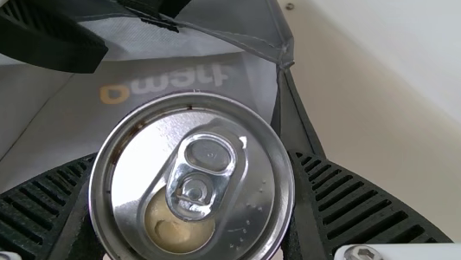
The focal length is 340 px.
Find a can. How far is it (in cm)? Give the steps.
Location: (192, 177)
Edges: (89, 193), (293, 193)
Size in the image = 293 - 89 = 204 px
Actual size ~ 5.5 cm
Depth = focal length * actual size / size in the image = 340 * 5.5 / 204 = 9.2 cm
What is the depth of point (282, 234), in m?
0.089
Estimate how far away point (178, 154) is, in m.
0.091
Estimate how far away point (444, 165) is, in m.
0.391
